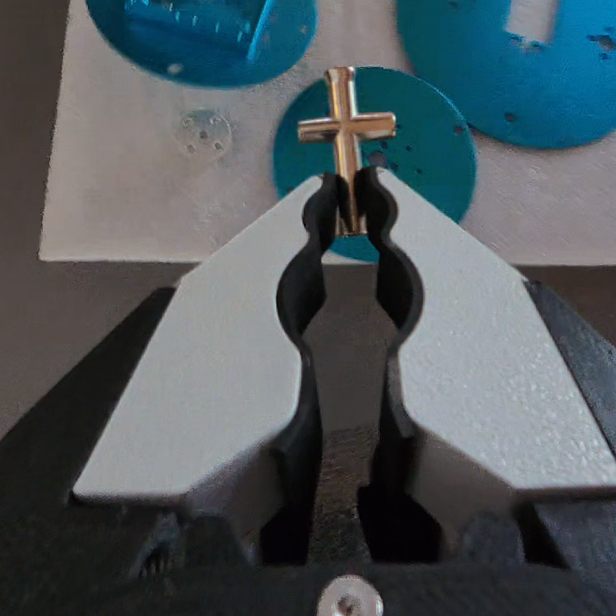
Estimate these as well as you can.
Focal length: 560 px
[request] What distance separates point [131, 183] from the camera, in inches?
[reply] About 8.1in.
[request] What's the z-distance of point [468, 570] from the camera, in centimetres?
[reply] Looks like 5.7cm.
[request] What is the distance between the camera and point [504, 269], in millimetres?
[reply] Maybe 96mm.
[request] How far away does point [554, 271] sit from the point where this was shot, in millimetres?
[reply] The depth is 214mm.
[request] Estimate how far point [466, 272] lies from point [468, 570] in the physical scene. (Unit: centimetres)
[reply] Approximately 5.2cm.
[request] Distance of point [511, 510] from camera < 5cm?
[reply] Nope
